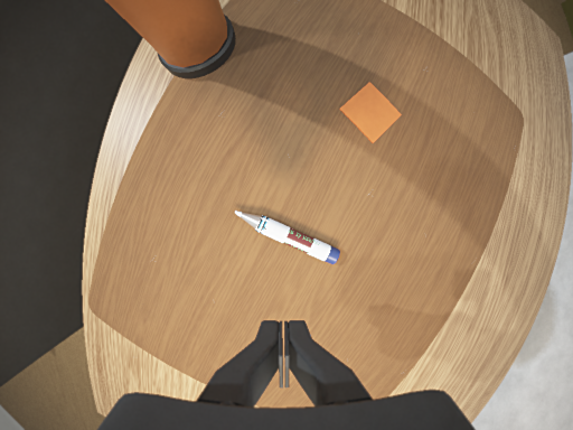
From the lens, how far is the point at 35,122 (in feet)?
0.844

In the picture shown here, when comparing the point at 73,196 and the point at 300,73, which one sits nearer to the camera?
the point at 300,73

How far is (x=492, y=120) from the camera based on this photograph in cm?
24.3

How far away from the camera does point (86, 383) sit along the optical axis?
1.067 m

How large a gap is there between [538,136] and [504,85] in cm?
10.5

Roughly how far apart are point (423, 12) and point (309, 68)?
7.99 inches

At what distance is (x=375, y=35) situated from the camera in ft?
0.769

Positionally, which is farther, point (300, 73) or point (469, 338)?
point (469, 338)

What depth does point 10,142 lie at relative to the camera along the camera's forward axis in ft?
0.709

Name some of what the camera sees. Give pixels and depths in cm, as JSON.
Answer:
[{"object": "tile", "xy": [370, 112], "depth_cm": 24.1}, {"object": "marker", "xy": [291, 237], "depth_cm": 23.7}]

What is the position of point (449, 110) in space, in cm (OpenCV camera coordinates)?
(19.6, -12.6, 24.2)

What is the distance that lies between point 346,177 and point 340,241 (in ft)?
0.214

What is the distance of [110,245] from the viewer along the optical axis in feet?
0.834

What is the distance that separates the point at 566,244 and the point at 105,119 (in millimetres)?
1039

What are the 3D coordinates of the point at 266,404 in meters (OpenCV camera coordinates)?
(-0.026, 0.256, 0.274)

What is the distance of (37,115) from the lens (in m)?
0.257

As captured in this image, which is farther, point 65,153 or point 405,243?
point 65,153

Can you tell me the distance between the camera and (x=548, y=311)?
0.284 metres
